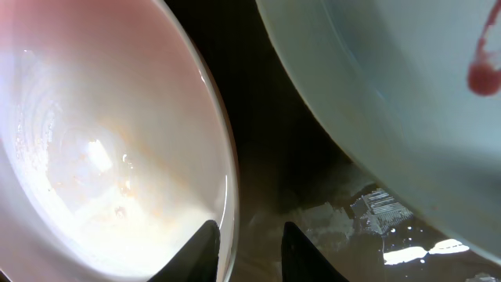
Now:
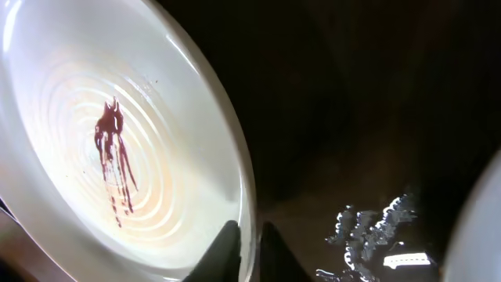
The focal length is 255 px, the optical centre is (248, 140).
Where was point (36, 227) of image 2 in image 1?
out of view
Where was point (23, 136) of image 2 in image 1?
out of view
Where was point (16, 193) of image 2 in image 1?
out of view
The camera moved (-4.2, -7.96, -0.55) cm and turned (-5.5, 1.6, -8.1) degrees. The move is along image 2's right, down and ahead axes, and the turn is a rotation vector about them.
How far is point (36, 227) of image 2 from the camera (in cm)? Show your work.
Match in image 1: out of view, so can't triangulate
Depth by eye ≈ 16.6 cm
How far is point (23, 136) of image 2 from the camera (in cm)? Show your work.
Match in image 1: out of view, so can't triangulate
Depth by eye ≈ 15.7 cm
